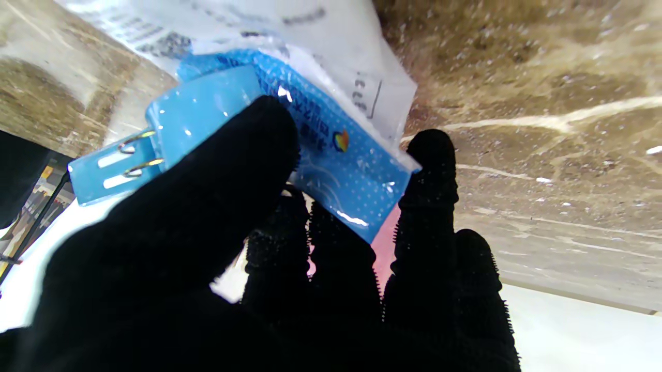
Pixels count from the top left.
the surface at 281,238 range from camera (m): 0.113
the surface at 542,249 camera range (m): 0.246
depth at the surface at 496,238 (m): 0.257
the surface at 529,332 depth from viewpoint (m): 0.486
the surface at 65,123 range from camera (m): 0.320
